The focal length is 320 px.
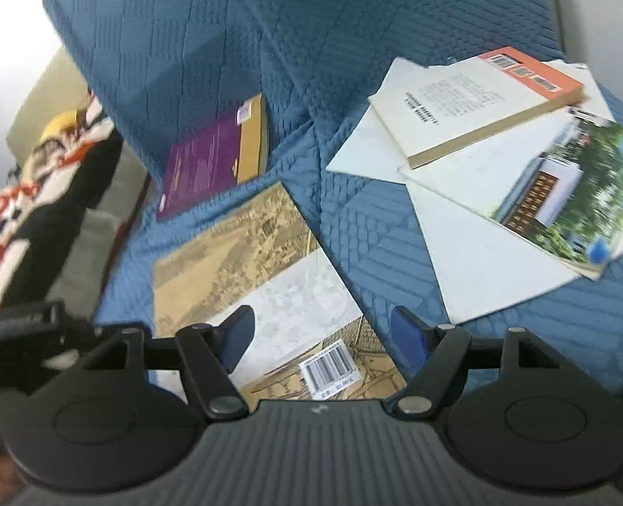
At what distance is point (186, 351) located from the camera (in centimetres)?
8.0

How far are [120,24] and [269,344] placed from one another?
1.647 ft

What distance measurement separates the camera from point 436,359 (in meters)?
0.074

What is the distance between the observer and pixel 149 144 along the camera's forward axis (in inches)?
20.05

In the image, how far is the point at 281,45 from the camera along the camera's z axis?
0.313m

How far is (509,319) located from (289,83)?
1.235ft

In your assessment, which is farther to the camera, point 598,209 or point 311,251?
point 311,251

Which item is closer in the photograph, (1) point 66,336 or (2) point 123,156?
(1) point 66,336

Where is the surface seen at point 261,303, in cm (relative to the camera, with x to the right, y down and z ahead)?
(-4.0, 4.0, 25.5)

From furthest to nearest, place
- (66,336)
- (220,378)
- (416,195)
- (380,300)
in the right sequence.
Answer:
1. (416,195)
2. (380,300)
3. (66,336)
4. (220,378)

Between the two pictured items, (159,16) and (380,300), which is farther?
(159,16)

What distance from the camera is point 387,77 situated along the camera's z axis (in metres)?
0.355

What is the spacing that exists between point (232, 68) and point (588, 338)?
1.598 feet

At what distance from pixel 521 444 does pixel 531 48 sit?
440mm

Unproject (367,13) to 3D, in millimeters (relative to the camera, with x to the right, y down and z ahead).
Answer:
(62, -273, 294)

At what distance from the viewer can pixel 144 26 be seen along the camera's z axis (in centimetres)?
34.3

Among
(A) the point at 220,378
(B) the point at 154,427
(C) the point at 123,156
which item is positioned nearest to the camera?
(B) the point at 154,427

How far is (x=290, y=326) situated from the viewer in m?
0.230

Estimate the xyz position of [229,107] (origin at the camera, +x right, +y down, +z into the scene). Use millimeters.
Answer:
(-126, -219, 446)

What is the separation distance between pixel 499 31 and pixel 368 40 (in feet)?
0.556

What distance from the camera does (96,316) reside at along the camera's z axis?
0.419 metres

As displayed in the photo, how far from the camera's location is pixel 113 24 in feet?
1.115

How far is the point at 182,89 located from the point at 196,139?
0.301 feet
